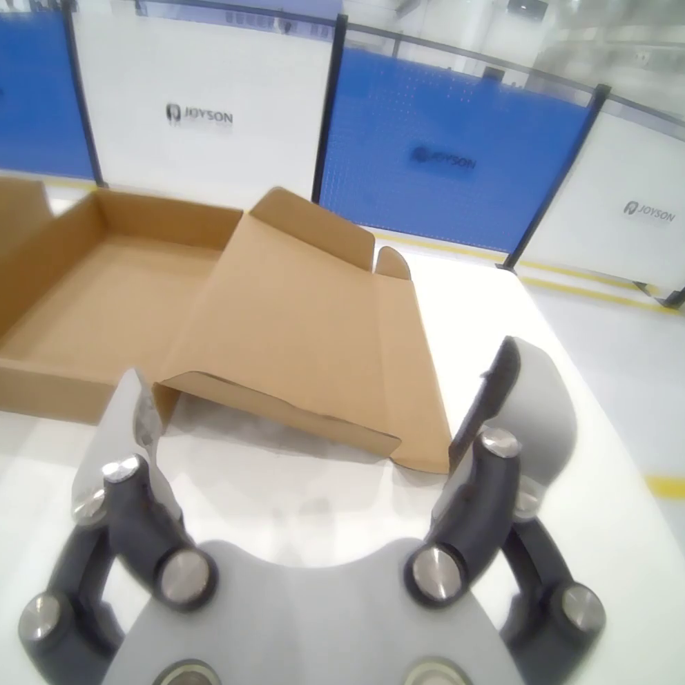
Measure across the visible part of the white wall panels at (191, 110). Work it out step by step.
Actual size ~ 143.8 cm
Endpoints: (86, 97), (320, 127)
Size in the image = sqrt((320 - 86)**2 + (127 - 97)**2) = 236 px
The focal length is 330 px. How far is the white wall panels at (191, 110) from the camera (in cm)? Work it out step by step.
Depth = focal length * actual size / size in the image = 330 * 143.8 / 236 = 201.1 cm
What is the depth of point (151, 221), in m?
0.477
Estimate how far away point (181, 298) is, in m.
0.413
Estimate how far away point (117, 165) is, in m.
2.181
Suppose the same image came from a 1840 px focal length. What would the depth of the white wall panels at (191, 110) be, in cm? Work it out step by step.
Depth = focal length * actual size / size in the image = 1840 * 143.8 / 236 = 1121.2 cm
